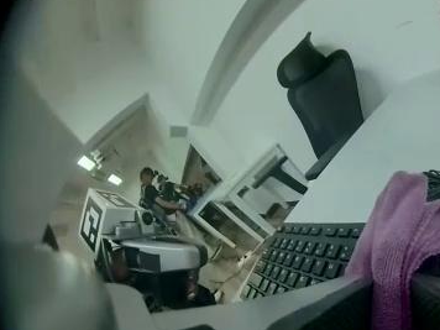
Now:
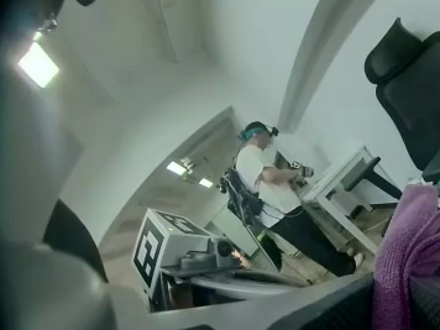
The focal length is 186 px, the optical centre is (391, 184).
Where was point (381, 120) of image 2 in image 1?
[292, 120]
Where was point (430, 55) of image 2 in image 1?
[333, 68]
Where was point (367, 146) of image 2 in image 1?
[280, 144]
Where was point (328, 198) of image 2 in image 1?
[240, 195]
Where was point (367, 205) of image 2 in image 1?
[284, 203]
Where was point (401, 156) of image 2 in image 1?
[308, 154]
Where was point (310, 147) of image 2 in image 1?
[223, 142]
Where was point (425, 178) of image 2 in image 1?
[307, 177]
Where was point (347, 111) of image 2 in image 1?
[261, 109]
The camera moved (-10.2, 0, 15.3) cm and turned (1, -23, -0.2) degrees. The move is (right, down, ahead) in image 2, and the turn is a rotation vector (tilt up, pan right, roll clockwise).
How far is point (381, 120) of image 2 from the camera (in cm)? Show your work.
Match in image 1: (292, 120)
Lens distortion: too large to triangulate
Depth by eye ≈ 119.7 cm
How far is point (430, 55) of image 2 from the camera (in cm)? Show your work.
Match in image 1: (333, 68)
Lens distortion: too large to triangulate
Depth by eye ≈ 63.3 cm
